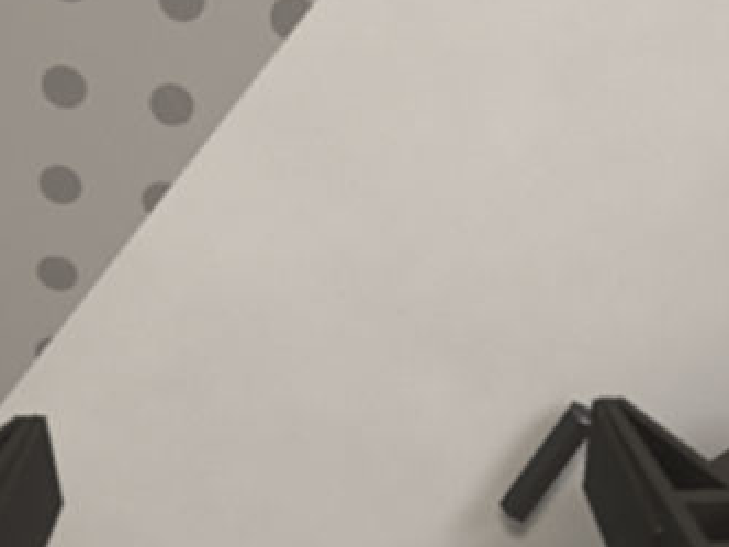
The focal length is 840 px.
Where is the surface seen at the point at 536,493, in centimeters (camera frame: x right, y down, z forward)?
(4.0, 5.0, 19.8)

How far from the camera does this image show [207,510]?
0.21 metres

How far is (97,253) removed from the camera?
0.571 feet

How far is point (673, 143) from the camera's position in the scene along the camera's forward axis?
165 mm

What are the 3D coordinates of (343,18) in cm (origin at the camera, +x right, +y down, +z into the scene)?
(-0.4, -4.7, 15.1)

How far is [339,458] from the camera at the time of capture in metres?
0.20

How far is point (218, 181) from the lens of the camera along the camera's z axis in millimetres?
167

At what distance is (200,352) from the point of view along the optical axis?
0.19 metres

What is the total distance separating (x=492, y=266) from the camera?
0.18m

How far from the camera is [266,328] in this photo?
0.18m

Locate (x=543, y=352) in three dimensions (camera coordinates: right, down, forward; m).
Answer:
(0.039, 0.017, 0.188)

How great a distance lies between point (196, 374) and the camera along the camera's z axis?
189 mm
